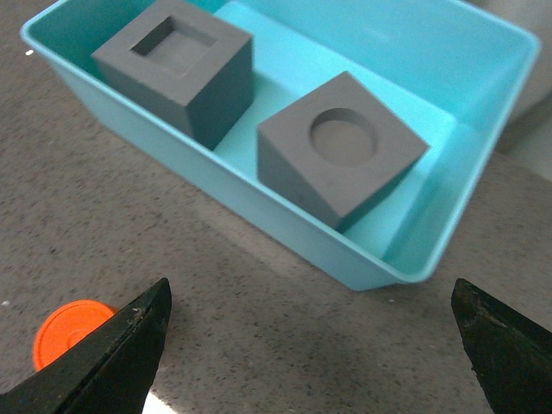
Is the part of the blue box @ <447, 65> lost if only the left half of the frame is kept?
Yes.

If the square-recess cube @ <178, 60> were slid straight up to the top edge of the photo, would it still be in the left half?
Yes.

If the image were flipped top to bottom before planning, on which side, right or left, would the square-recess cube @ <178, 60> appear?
Left.

